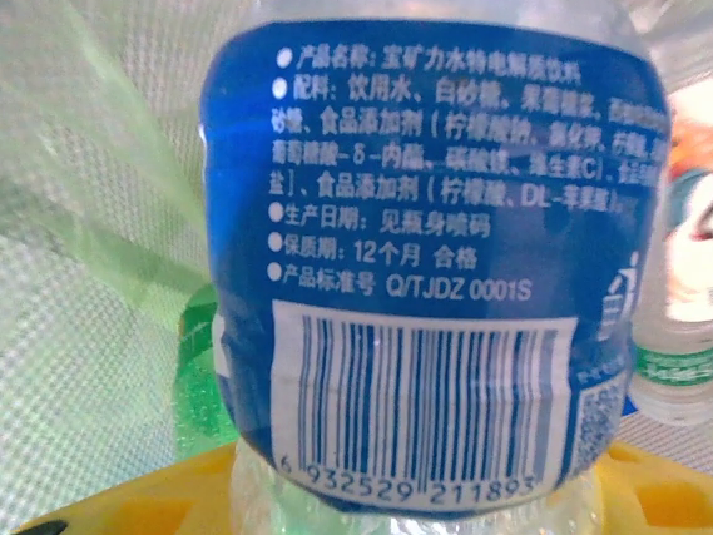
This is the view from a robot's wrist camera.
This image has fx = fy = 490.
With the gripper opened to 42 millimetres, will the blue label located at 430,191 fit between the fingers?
no
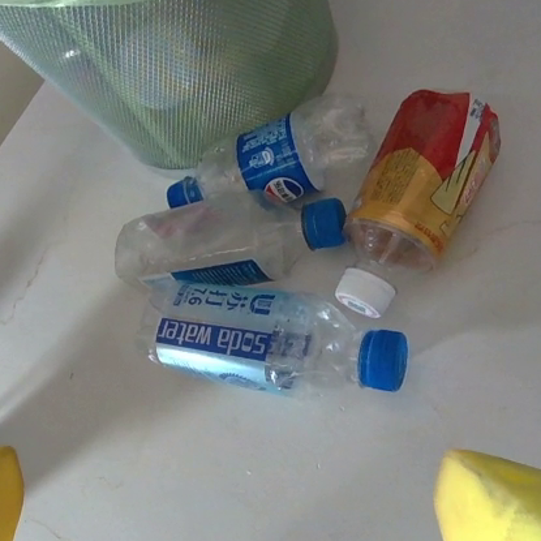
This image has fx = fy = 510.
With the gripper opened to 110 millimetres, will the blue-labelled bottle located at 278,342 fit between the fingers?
yes
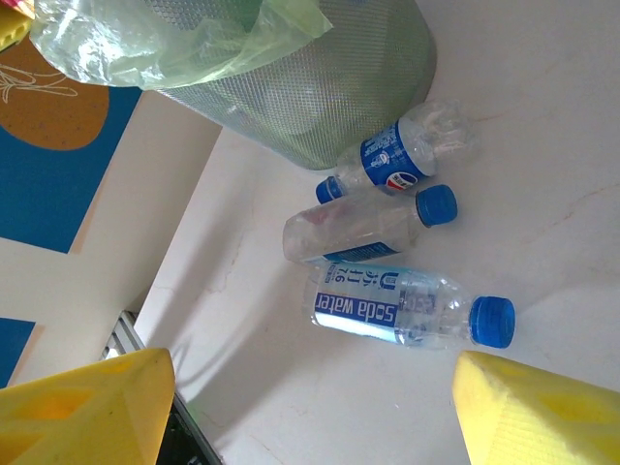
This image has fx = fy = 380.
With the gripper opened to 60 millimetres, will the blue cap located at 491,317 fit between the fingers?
yes
